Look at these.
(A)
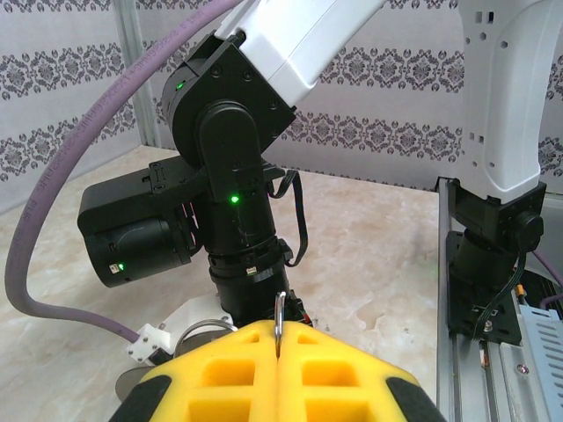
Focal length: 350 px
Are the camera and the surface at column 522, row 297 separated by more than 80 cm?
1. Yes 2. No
2
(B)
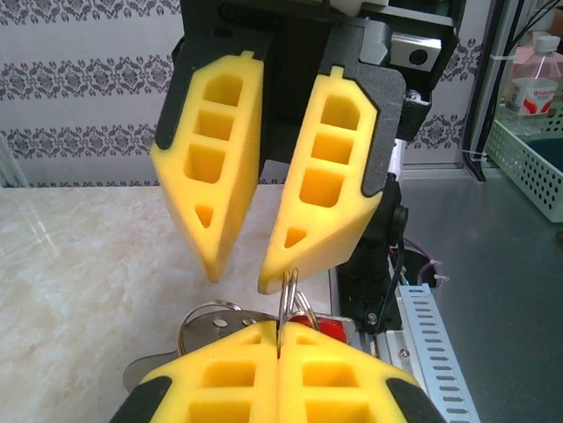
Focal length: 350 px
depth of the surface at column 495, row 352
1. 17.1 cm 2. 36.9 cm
2
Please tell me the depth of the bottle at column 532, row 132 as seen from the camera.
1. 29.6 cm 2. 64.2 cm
2
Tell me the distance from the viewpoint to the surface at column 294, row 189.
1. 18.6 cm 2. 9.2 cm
2
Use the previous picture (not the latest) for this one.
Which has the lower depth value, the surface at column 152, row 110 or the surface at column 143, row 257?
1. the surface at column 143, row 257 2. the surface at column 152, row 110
1
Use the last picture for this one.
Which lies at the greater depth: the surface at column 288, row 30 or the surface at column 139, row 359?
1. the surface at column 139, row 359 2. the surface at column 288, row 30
1
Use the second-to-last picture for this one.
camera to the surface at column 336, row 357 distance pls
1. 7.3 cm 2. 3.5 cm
1
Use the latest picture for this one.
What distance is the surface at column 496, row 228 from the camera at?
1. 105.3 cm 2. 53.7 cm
2
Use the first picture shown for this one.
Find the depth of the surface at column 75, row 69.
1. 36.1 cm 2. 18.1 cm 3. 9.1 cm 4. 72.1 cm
4
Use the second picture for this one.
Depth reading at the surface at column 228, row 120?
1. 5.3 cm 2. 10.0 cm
2
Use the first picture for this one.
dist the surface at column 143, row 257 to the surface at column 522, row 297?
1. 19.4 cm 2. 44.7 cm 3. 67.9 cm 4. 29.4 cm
2
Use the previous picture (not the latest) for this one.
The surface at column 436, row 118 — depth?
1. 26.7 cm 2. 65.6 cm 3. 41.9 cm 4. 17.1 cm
2
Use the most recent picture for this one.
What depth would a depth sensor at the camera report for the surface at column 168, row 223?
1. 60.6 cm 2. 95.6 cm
1
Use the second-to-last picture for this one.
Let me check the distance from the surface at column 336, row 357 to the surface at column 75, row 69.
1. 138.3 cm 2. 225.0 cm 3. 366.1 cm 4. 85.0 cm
4
